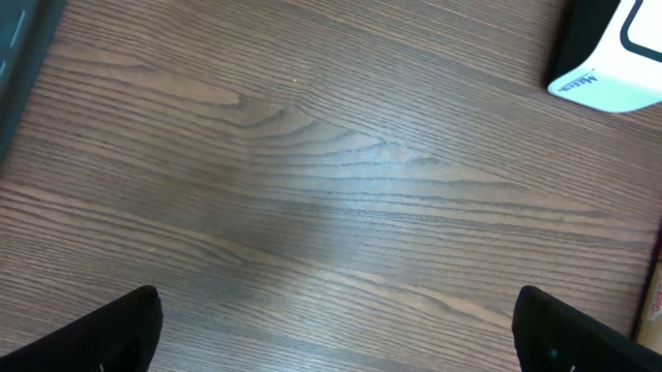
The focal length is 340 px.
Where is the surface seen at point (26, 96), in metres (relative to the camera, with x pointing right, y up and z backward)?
(-0.245, 0.073, -0.266)

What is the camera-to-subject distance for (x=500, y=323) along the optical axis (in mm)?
325

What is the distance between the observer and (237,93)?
0.947ft

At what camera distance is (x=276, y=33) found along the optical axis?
0.292 meters

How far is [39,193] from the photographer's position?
0.884 feet

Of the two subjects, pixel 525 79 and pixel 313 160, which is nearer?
pixel 313 160

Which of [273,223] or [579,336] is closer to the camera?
[579,336]

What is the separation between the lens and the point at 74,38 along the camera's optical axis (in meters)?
0.271

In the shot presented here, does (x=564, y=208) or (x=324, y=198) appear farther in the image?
(x=564, y=208)

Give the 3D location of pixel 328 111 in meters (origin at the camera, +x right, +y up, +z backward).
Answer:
(-0.003, 0.068, -0.299)

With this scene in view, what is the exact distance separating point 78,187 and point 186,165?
0.088m

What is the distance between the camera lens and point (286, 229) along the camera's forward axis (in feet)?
0.971

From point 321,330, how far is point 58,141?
27.2 cm

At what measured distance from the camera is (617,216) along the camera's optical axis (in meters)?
0.340

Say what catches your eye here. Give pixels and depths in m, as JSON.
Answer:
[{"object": "scanner", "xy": [610, 72], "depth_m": 0.268}]

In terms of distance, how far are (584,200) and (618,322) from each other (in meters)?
0.132

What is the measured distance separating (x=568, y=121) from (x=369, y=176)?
0.210 m

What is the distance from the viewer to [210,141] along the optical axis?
28.6cm
